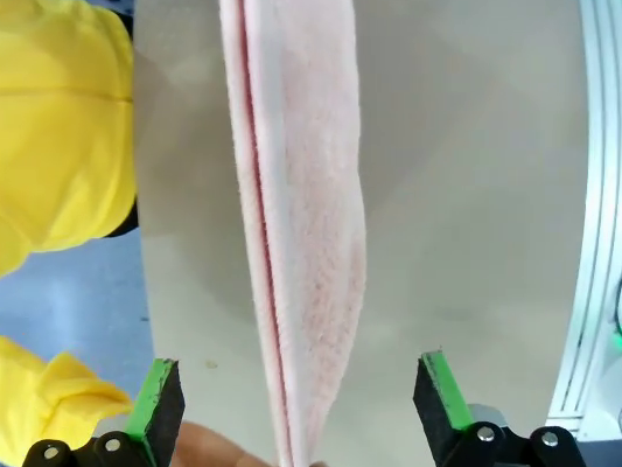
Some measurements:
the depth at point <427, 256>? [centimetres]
Its depth is about 49.7 centimetres.
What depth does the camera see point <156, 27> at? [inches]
It's 20.6 inches away.
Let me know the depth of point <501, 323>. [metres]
Looks like 0.489 metres.
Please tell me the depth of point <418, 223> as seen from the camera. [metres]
Point <418, 223> sits about 0.493 metres away.
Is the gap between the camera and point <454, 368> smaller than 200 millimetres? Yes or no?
No
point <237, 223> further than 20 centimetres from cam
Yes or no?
Yes
